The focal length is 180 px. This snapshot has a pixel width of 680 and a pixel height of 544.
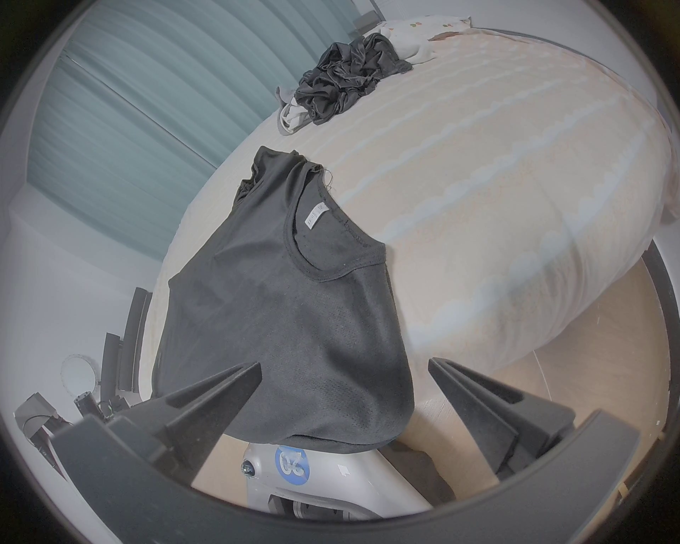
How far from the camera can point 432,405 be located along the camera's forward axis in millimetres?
88

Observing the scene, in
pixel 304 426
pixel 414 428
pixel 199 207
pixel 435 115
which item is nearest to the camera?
pixel 414 428

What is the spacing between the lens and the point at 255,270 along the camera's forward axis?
0.713ft

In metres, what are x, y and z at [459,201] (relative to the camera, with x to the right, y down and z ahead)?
(0.091, -0.054, 0.120)

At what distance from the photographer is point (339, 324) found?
13.0cm

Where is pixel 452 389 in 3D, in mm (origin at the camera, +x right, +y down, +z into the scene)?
(50, 52, 66)

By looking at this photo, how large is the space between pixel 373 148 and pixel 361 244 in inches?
5.52

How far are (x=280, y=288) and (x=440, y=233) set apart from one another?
0.15 meters

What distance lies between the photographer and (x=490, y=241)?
0.10 metres

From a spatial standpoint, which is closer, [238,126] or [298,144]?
[298,144]

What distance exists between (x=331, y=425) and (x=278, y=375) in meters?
0.06

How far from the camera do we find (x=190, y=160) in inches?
46.45

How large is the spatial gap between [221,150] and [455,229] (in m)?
1.86

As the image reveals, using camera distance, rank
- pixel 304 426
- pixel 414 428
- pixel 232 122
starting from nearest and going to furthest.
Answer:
pixel 414 428 < pixel 304 426 < pixel 232 122

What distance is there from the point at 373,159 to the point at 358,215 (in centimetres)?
8.4

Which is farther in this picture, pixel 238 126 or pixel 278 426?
pixel 238 126

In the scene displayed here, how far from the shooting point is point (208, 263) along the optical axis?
0.32 metres

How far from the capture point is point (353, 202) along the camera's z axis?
17.8cm

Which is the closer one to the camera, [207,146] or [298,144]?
[298,144]

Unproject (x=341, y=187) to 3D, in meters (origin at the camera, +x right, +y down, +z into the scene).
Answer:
(0.002, -0.097, 0.198)

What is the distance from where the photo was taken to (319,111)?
29.3 centimetres

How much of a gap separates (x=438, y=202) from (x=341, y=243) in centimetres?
8.7

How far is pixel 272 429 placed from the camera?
0.440ft
